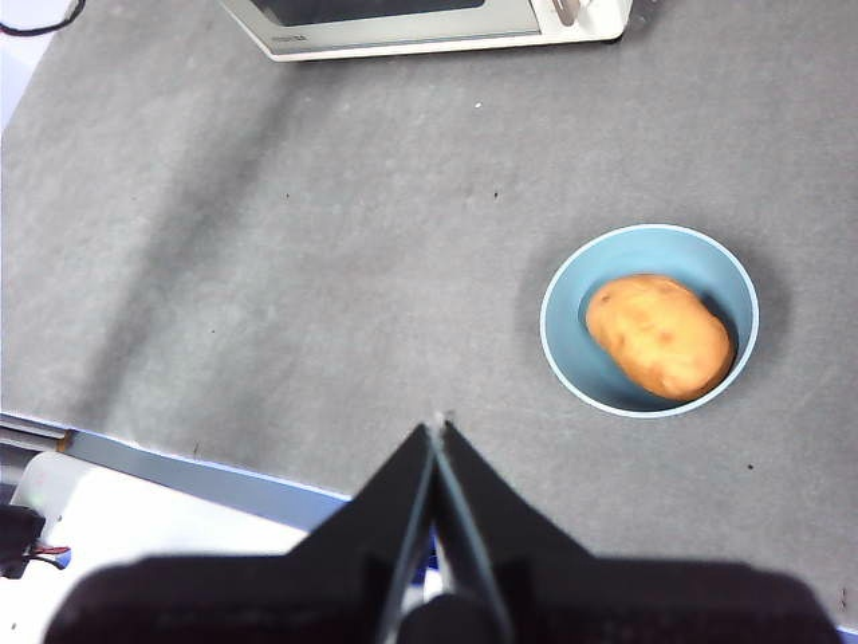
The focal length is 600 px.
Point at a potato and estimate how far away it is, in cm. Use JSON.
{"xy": [648, 321], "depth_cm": 34.8}
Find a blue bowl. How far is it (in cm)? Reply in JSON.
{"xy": [675, 251], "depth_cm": 38.0}
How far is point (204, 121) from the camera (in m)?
0.677
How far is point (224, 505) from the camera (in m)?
0.490
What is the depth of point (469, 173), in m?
0.511
